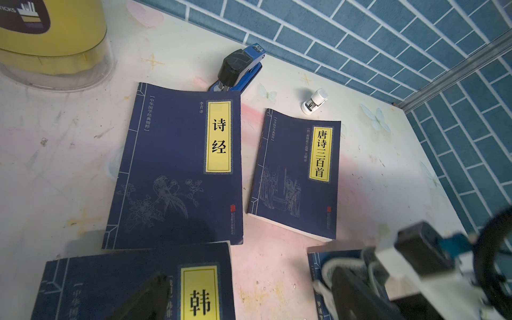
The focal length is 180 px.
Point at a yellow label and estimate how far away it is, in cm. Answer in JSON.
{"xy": [200, 283], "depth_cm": 13.3}
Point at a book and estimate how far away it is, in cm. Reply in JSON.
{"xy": [176, 201], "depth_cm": 19.0}
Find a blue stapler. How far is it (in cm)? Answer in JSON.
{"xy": [240, 68], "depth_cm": 24.0}
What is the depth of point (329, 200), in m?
0.267
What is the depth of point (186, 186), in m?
0.199
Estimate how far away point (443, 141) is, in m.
0.562
